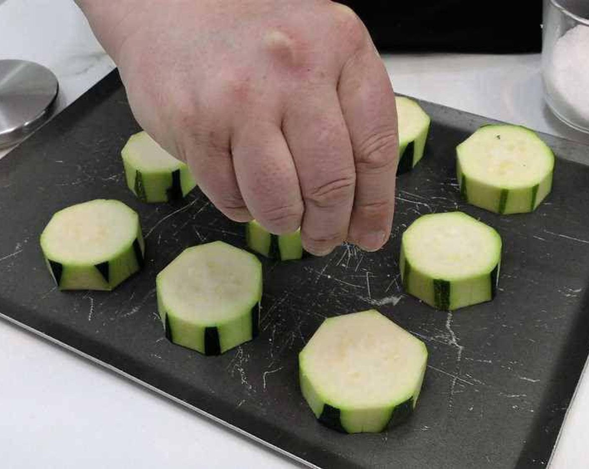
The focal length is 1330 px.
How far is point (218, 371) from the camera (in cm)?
55.7
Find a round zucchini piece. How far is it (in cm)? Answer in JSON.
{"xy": [362, 372], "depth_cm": 53.7}
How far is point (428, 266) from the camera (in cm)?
58.0
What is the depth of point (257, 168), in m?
0.479
